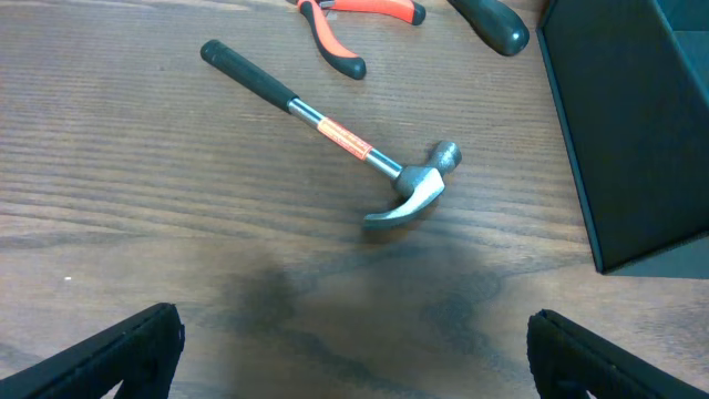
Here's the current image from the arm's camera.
Someone who gets it wrong says the handle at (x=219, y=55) is on which side of the gripper in the camera view, right or left?
A: left
B: right
Answer: B
If this image were displayed normally, would the handle show up on the left or right half?
A: left
B: right
Answer: A
